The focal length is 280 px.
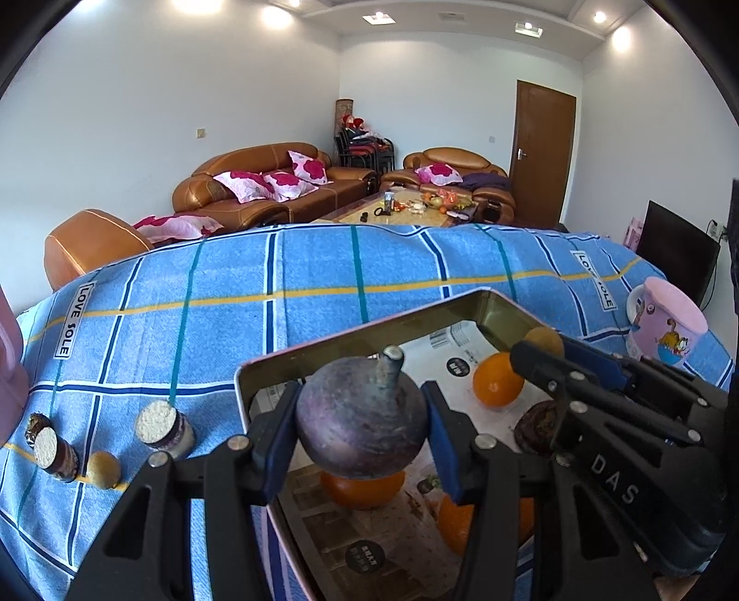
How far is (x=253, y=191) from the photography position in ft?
6.01

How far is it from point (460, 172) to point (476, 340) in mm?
3460

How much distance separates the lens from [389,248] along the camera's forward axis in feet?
0.85

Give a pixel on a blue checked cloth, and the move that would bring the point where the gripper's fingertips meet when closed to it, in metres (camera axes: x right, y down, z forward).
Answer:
(323,296), offset (-0.032, -0.052, 0.105)

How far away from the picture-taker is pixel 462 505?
6.3cm

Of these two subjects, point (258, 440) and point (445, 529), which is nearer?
point (258, 440)

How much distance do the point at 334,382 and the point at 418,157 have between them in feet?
12.48

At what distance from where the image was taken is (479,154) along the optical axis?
125.22 inches

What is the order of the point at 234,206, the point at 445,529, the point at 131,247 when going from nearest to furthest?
the point at 445,529, the point at 131,247, the point at 234,206

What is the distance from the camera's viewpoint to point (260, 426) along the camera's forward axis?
0.280 ft

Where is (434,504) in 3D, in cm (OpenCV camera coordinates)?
(3.9, 10.0, 12.3)

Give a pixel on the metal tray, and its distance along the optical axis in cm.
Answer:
[323,351], 17.2 cm

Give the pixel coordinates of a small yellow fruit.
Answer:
[104,469]

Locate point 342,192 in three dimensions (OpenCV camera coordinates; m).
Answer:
(-0.176, -1.182, 2.512)

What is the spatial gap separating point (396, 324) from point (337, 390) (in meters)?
0.11

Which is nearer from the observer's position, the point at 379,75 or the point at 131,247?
the point at 131,247

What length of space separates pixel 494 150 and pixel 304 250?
13.254ft

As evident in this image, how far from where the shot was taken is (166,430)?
0.12 meters

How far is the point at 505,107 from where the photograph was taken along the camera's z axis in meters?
2.67

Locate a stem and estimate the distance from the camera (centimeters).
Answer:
[390,371], 8.2 centimeters

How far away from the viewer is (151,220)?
3.965 ft
